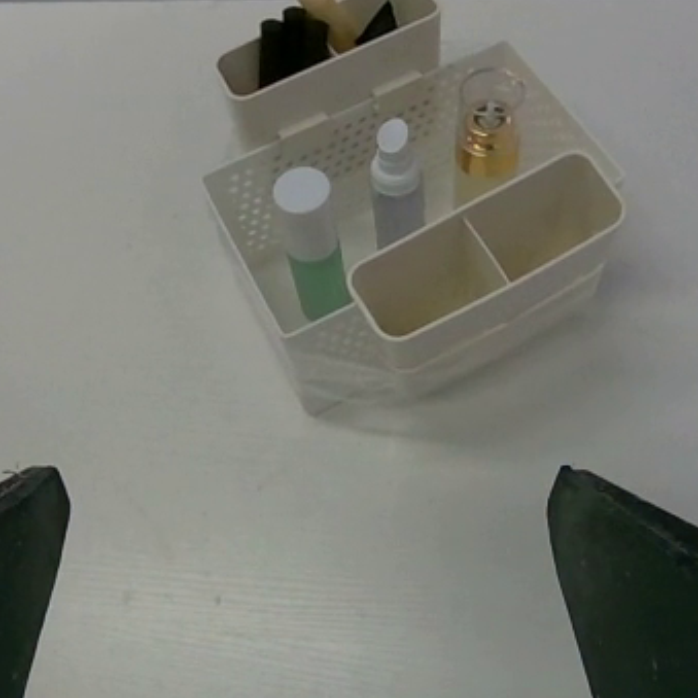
Should a gripper that must stay clear of the green bottle at column 311, row 262 avoid moving right from the amber bottle at column 484, row 132, as seen by the camera?
Answer: No.
From the camera's view, which of left or right makes the statement 'the amber bottle at column 484, row 132 lies to the ___ of the green bottle at column 311, row 262' untrue?
Answer: Left.
